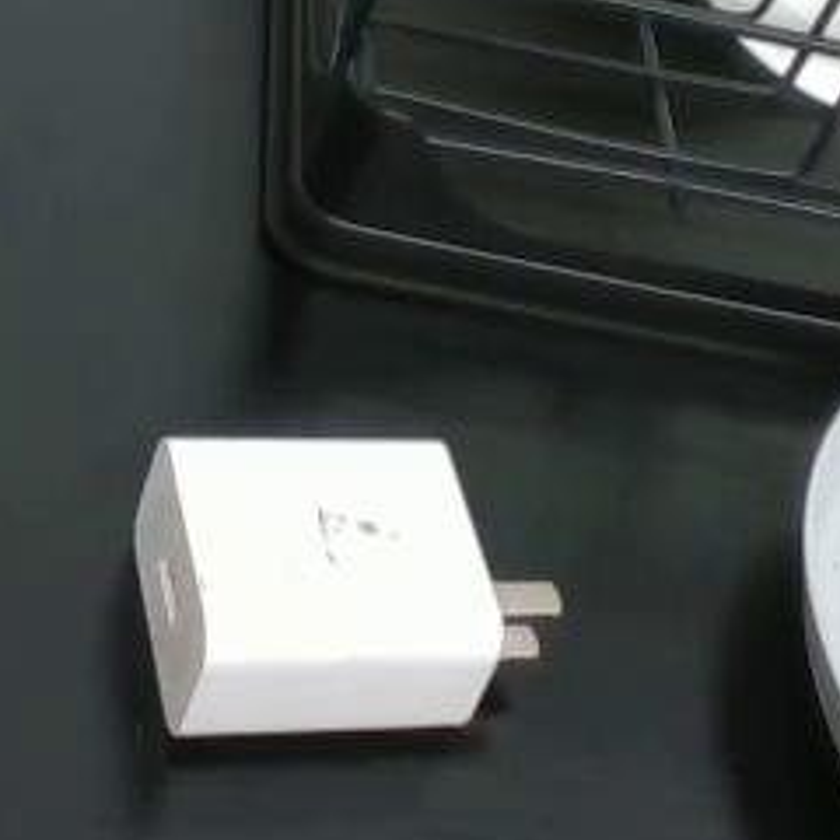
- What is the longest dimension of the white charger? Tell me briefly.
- About 7.5 cm, I think.
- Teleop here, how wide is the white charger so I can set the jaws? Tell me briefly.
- 5.2 cm, roughly.
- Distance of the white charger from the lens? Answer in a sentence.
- It's roughly 36.4 cm from the lens.
